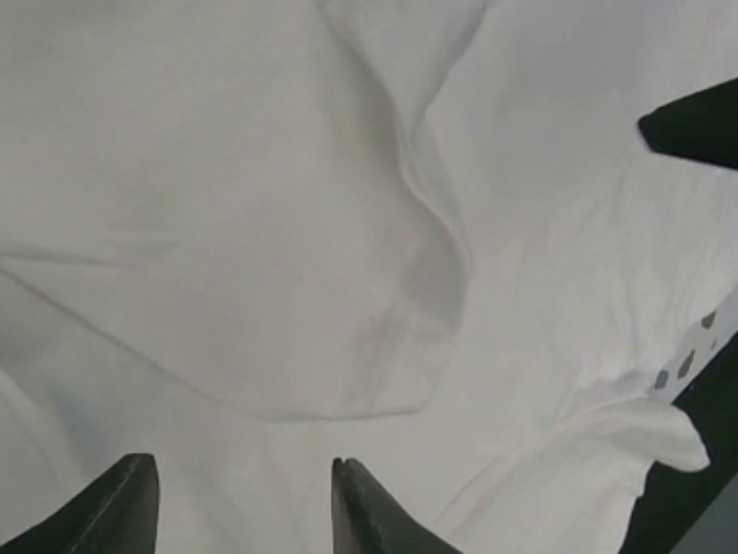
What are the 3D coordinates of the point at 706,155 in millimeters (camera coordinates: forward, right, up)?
(200, 83, 29)

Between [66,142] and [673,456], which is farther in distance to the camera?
[673,456]

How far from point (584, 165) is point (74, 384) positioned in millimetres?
230

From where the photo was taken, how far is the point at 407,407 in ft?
0.983

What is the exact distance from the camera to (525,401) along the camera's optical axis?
1.158 feet

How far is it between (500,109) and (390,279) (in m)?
0.076

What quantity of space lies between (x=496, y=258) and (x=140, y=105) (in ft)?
0.539

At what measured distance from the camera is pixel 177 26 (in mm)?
200

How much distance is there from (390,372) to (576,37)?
0.149m

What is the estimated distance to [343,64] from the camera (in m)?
0.239

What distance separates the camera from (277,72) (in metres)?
0.224

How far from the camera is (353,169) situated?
0.252 m

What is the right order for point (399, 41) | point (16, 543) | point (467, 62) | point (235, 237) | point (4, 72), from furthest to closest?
point (467, 62)
point (399, 41)
point (235, 237)
point (4, 72)
point (16, 543)

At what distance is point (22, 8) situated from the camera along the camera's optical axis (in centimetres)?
17.3

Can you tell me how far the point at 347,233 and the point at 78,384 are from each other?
10.1 centimetres

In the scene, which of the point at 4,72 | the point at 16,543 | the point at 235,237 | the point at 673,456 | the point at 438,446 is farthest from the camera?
the point at 673,456

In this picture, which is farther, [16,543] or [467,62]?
[467,62]

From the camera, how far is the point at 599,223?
35.4 centimetres

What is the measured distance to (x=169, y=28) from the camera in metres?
0.198

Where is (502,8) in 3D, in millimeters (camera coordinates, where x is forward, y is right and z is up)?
(280, 46, 93)

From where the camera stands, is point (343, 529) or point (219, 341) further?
point (219, 341)

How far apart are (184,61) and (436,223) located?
0.115 m

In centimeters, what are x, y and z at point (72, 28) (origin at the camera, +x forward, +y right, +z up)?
(18.2, -7.2, 6.1)
